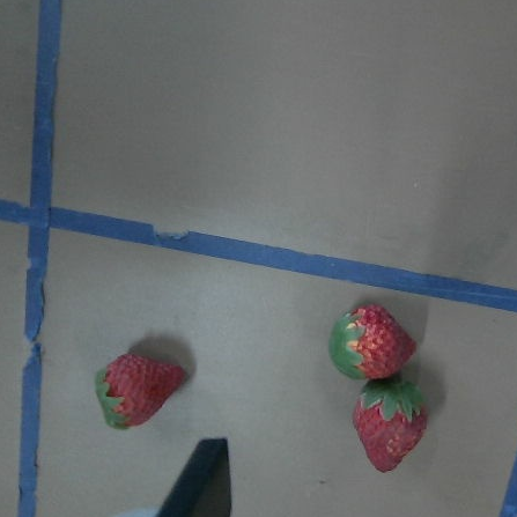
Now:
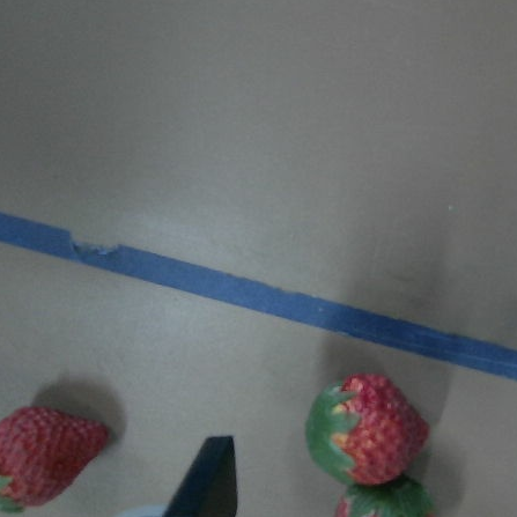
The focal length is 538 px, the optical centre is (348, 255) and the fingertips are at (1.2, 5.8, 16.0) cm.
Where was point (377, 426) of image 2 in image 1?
[377, 334]
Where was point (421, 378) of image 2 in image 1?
[407, 308]
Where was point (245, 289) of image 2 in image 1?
[279, 255]
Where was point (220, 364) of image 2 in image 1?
[263, 312]
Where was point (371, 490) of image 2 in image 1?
[377, 385]
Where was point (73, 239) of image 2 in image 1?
[155, 230]
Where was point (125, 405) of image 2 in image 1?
[195, 350]
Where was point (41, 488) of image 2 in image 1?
[143, 406]
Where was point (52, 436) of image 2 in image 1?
[147, 370]
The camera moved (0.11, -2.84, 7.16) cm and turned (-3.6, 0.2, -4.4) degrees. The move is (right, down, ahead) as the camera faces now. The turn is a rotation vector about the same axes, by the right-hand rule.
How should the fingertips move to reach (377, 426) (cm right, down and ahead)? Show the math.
Same point in image 1: (377, 334)
Lens distortion: small
With the camera's turn undone = (377, 334) rotated by (3.6, -0.2, 4.4) degrees = (370, 302)
Shift in y = 302 - 426 = -124 px
Pixels from centre = 302 - 255 = 47 px
Depth = (focal length * move down - pixels from centre * move ahead) / shift = (538 * (-2.84) - 47 * 7.16) / (-124) = (-1527.92 - 336.52) / (-124) = -1864.44 / (-124) = 15.0 cm
Right of the camera = (x - centre x) * depth / focal length = (377 - 348) * 15.0 / 538 = 0.8 cm
Down from the camera = (y - centre y) * depth / focal length = (426 - 255) * 15.0 / 538 = 4.8 cm
From the fingertips = (right, down, depth) - fingertips = (0.8, 4.8, 15.0) - (1.2, 5.8, 16.0) = (-0.4, -1.0, -1.0) cm
Between the fingers? maybe
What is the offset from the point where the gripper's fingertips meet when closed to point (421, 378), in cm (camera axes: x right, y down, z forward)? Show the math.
Same point in image 1: (407, 308)
Lens distortion: small
With the camera's turn undone = (407, 308) rotated by (3.6, -0.2, 4.4) degrees = (402, 278)
Shift in y = 278 - 378 = -100 px
Pixels from centre = 278 - 255 = 23 px
Depth = (focal length * move down - pixels from centre * move ahead) / shift = (538 * (-2.84) - 23 * 7.16) / (-100) = (-1527.92 - 164.68) / (-100) = -1692.6 / (-100) = 16.9 cm
Right of the camera = (x - centre x) * depth / focal length = (421 - 348) * 16.9 / 538 = 2.3 cm
Down from the camera = (y - centre y) * depth / focal length = (378 - 255) * 16.9 / 538 = 3.9 cm
From the fingertips = (right, down, depth) - fingertips = (2.3, 3.9, 16.9) - (1.2, 5.8, 16.0) = (1.1, -1.9, 0.9) cm
Between the fingers? maybe
